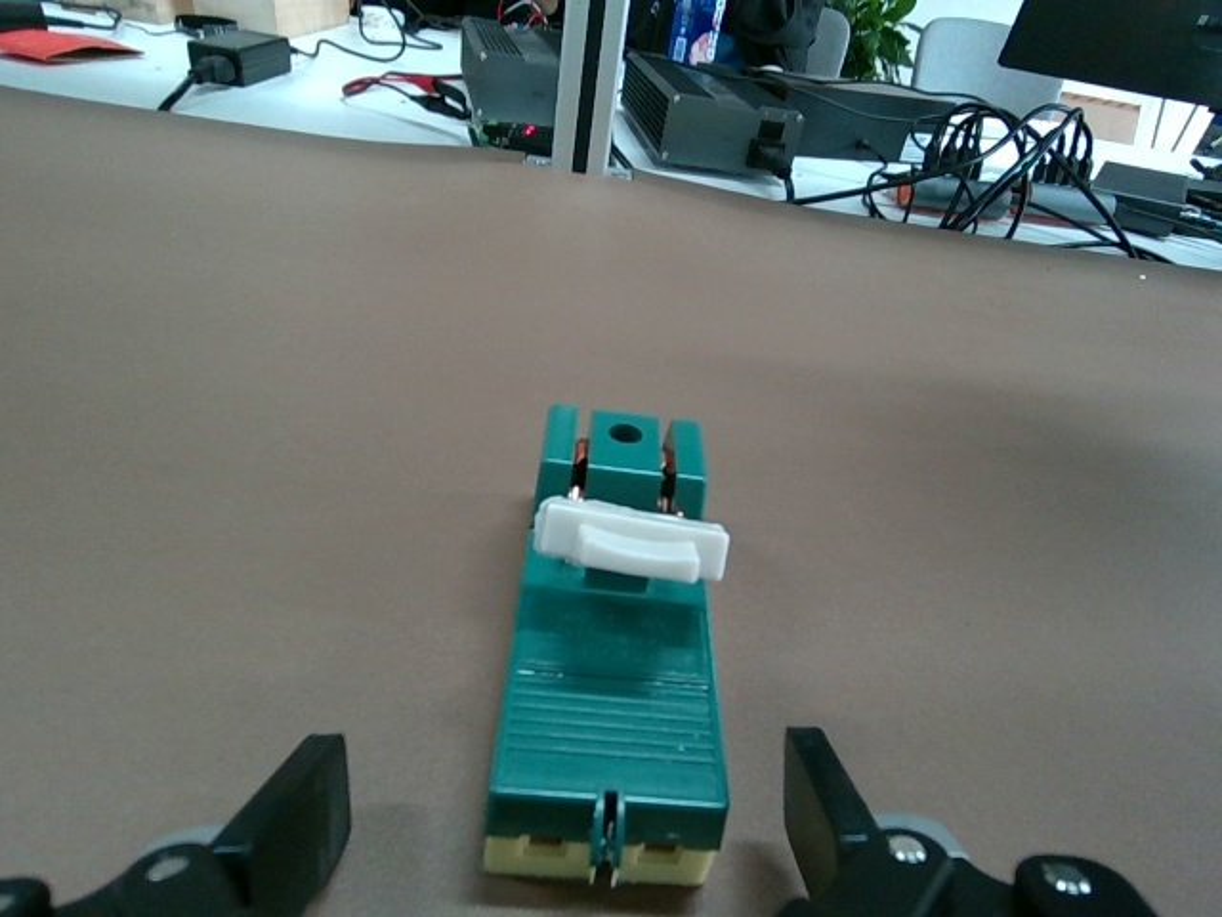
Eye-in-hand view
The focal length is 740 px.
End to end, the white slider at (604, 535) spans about 4 centimetres.
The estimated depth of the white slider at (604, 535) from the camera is 14 centimetres.
